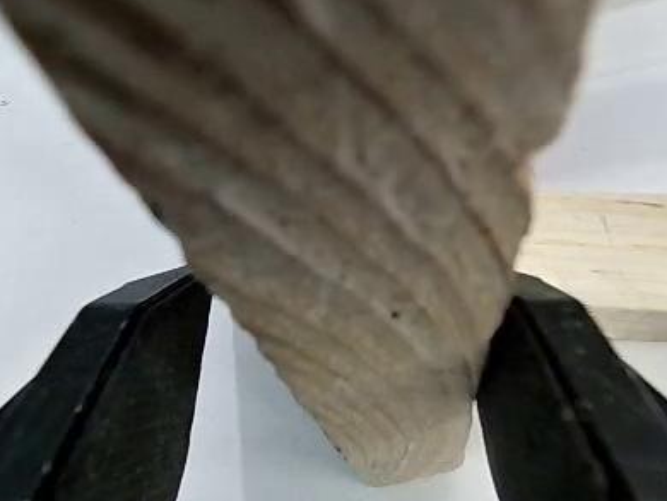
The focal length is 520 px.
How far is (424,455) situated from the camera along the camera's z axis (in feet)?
0.353

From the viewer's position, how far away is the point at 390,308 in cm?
6.1

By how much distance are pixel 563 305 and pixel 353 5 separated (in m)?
0.049

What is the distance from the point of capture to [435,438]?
99mm

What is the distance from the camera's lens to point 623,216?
140mm

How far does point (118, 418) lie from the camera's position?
63mm

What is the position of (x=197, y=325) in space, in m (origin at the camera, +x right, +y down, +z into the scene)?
(-0.023, 0.013, 0.089)

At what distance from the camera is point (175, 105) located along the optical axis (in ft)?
0.144

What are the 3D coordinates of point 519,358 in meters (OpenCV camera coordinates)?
(0.024, 0.014, 0.068)

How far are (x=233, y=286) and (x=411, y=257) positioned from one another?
0.064 feet

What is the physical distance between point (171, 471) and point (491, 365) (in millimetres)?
51

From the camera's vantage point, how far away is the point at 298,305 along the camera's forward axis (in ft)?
0.192

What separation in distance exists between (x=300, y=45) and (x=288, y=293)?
0.026 m

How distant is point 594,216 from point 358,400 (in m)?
0.098

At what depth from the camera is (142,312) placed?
7.1cm

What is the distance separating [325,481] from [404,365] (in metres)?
0.073

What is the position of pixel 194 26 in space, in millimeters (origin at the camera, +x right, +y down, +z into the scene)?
(-11, -18, 41)

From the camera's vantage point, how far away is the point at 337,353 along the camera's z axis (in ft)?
0.215
